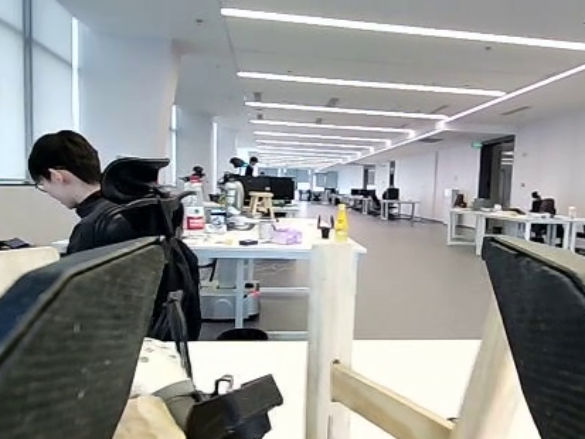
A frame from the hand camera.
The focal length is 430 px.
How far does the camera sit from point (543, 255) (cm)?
roughly 7.5 cm

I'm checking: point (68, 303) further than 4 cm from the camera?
yes

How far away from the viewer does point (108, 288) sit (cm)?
roughly 7.9 cm

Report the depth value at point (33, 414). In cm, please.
roughly 6.3 cm

